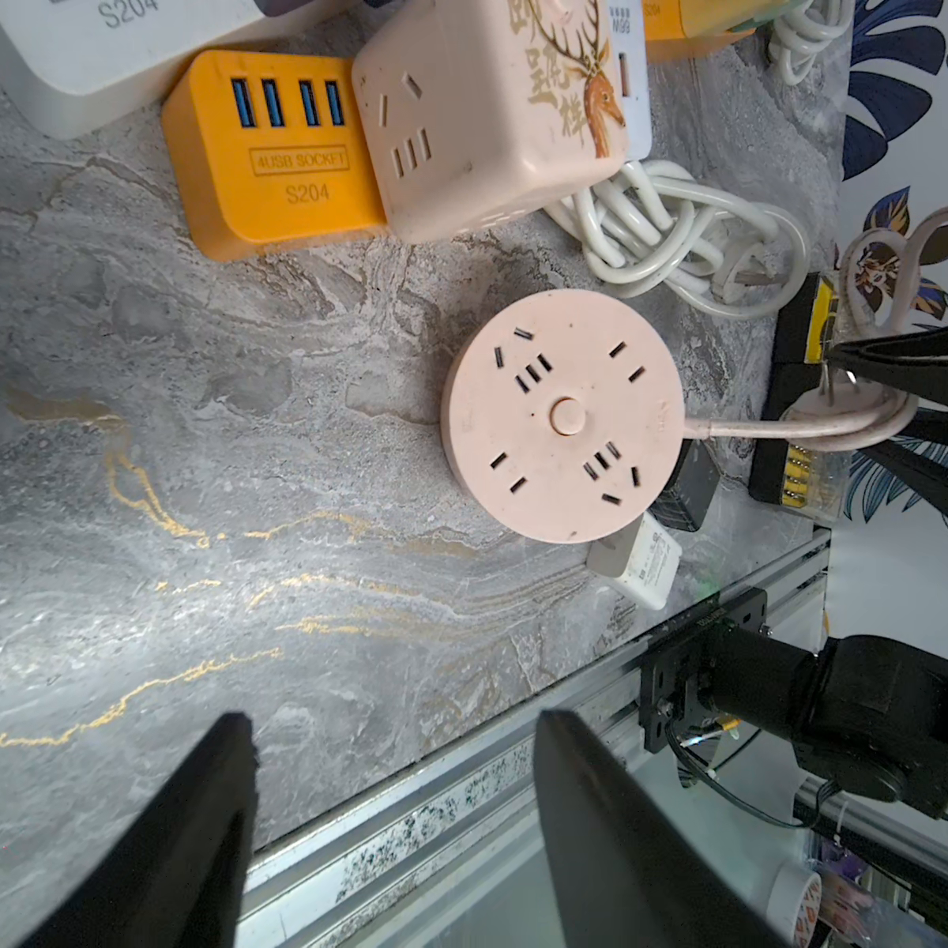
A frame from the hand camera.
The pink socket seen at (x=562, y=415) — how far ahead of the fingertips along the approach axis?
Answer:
153 millimeters
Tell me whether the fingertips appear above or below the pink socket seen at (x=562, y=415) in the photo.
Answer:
below
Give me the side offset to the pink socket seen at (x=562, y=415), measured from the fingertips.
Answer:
72 millimeters right
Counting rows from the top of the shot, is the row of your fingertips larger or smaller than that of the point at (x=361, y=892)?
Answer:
smaller
